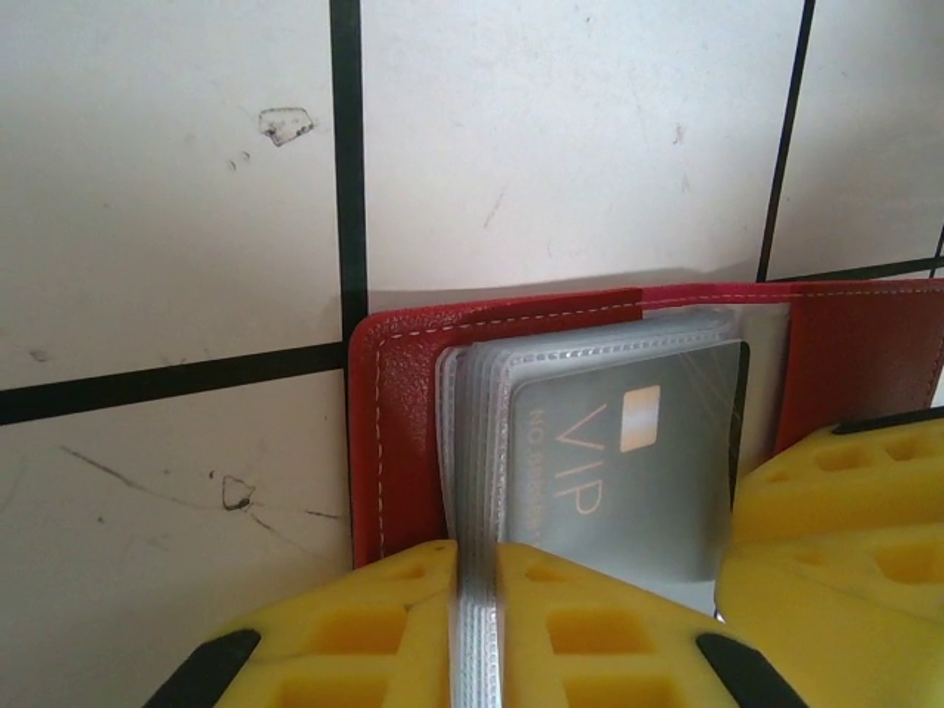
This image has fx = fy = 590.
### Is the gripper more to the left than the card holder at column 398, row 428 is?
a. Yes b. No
b.

